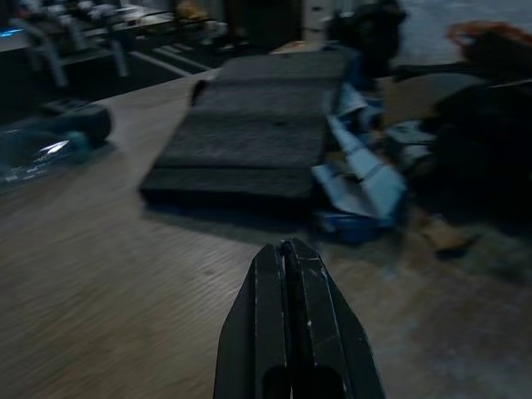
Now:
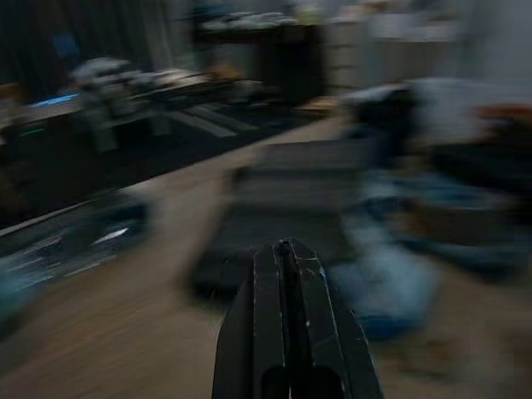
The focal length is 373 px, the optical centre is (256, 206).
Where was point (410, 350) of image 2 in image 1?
[386, 249]
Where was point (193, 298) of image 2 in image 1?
[155, 208]
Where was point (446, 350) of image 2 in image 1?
[421, 248]
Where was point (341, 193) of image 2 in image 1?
[316, 101]
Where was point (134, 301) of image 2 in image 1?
[88, 212]
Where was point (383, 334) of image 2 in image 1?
[358, 234]
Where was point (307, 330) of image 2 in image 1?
on the gripper
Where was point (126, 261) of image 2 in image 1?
[79, 175]
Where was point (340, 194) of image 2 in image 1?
[315, 102]
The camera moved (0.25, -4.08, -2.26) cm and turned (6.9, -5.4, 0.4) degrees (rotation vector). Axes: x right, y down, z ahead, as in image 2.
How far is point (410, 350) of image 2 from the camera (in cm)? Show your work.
In image 1: (386, 249)
Lens distortion: small
Without the rotation = (386, 249) rotated by (-6.9, 5.4, -0.4) degrees = (431, 297)
Disparity in y = 297 - 350 = -53 px
Pixels from centre = 297 - 206 = 91 px
Depth = (focal length · move down - pixels from centre · move ahead) / disparity = (373 · (-4.08) - 91 · (-2.26)) / (-53) = (-1521.84 - (-205.66)) / (-53) = -1316.18 / (-53) = 24.8 cm
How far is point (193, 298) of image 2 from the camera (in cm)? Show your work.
In image 1: (155, 208)
Lens distortion: small
Without the rotation = (155, 208) rotated by (-6.9, 5.4, -0.4) degrees = (191, 253)
Disparity in y = 253 - 298 = -45 px
Pixels from centre = 253 - 206 = 47 px
Depth = (focal length · move down - pixels from centre · move ahead) / disparity = (373 · (-4.08) - 47 · (-2.26)) / (-45) = (-1521.84 - (-106.22)) / (-45) = -1415.62 / (-45) = 31.5 cm
